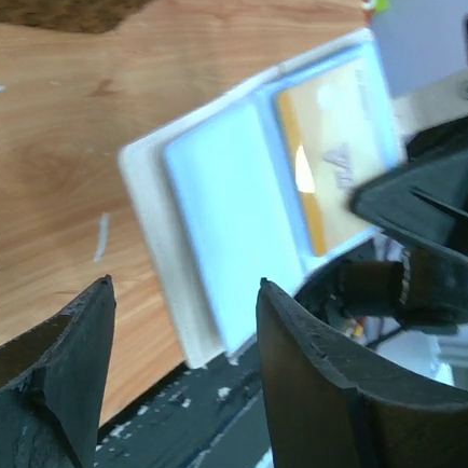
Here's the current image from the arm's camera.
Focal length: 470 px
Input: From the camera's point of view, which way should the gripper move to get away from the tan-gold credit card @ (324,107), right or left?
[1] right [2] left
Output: 2
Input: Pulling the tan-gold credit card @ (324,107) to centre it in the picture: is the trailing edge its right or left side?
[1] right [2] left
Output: 1
